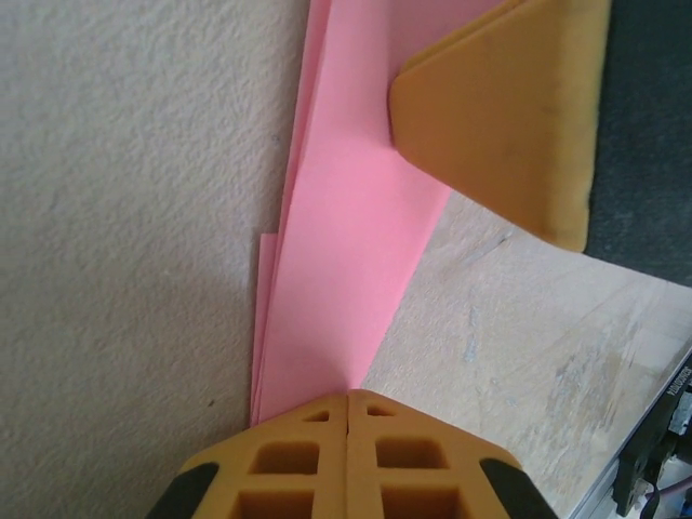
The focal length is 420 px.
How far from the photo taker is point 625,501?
315mm

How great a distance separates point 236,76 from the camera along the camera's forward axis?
0.062m

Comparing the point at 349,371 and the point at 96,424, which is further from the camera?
the point at 349,371

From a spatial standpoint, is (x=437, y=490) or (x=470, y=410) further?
(x=470, y=410)

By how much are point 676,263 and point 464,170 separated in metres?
0.031

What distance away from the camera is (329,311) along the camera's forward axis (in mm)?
83

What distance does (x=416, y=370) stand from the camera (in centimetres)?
11.0

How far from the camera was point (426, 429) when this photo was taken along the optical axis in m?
0.072

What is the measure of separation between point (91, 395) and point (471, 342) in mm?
99

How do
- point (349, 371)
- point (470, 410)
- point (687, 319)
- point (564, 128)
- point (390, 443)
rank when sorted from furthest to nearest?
point (687, 319) > point (470, 410) > point (349, 371) > point (390, 443) > point (564, 128)

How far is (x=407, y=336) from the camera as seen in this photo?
0.104 meters

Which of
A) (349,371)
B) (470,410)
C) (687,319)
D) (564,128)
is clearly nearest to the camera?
(564,128)

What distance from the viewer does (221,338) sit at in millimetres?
71

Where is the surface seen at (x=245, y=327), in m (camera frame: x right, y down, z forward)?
(-0.017, 0.012, 0.074)

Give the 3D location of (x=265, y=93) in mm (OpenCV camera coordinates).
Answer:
(-12, -25, 65)

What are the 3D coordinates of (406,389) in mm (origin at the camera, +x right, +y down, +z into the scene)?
(17, 35, 110)

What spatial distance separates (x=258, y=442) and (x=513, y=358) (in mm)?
105

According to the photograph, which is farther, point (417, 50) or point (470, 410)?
point (470, 410)

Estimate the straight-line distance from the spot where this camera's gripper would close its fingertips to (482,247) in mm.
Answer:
57

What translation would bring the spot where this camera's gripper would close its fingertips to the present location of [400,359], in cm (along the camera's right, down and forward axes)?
(1.4, -0.9, 1.1)

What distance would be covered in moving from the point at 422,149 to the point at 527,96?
2.3 cm

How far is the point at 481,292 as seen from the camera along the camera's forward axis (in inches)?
4.75

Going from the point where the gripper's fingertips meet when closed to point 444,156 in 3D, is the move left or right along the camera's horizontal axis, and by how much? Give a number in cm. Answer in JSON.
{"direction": "right", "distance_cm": 1.6}

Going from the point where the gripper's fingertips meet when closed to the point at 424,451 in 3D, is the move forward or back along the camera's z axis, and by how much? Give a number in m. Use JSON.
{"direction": "back", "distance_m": 0.022}

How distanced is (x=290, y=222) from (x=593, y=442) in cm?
25.9

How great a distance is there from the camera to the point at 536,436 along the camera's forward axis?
0.595ft

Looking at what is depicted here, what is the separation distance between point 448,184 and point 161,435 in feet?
0.210
